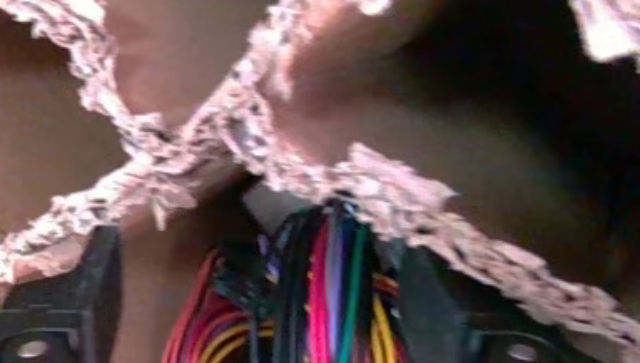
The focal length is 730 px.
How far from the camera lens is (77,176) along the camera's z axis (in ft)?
0.785

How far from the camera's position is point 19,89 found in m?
0.245

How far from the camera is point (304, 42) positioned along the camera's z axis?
0.497ft

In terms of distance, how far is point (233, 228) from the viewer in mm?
265

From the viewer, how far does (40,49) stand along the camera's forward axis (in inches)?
10.31

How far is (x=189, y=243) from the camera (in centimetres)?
25.0

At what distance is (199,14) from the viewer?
0.201 m

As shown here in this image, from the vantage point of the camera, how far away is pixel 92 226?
0.566ft

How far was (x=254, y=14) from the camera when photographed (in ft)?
0.726
